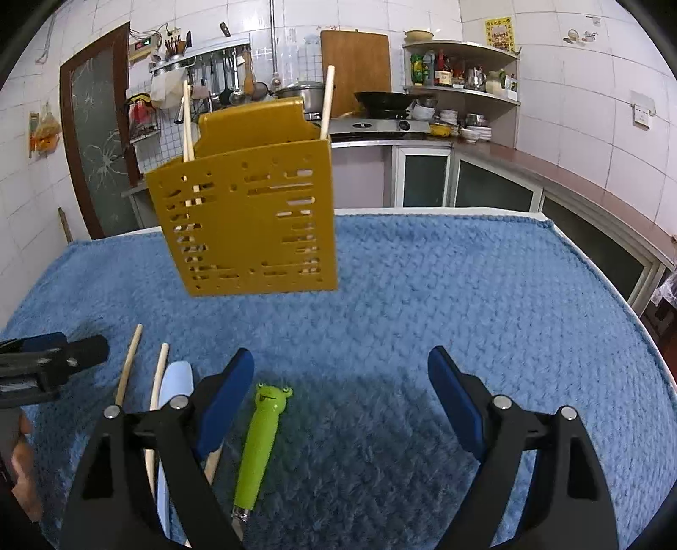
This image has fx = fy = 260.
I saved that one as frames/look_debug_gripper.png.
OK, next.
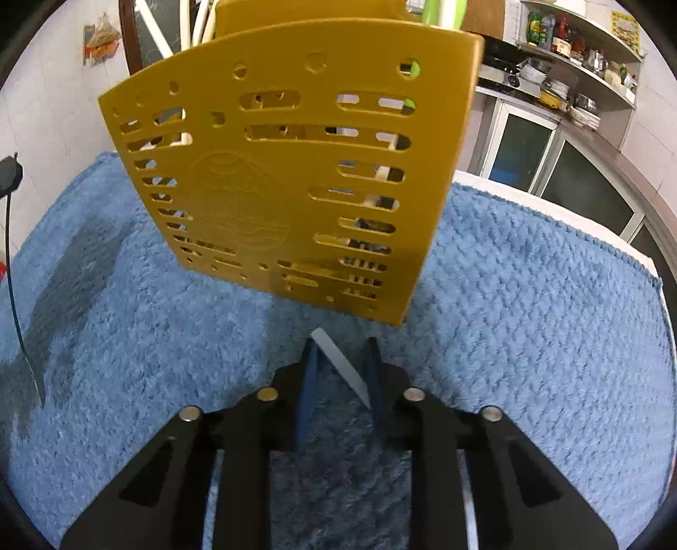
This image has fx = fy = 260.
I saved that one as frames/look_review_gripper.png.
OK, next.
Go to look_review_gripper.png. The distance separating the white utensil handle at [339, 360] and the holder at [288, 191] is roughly eight centimetres.
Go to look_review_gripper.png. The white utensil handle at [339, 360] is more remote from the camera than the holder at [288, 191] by four centimetres.
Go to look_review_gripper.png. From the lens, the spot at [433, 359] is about twelve centimetres away.
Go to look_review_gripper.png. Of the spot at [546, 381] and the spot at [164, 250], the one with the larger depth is the spot at [164, 250].
